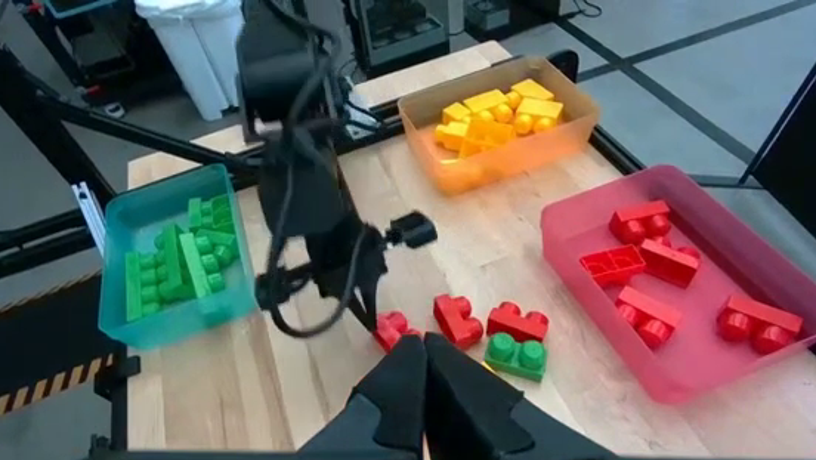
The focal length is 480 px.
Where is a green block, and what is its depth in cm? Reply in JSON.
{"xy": [515, 357], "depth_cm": 50.9}
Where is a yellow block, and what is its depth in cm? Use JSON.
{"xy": [528, 88], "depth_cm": 77.0}
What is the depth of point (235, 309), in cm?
61.0
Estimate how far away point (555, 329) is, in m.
0.55
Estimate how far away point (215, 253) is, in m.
0.66
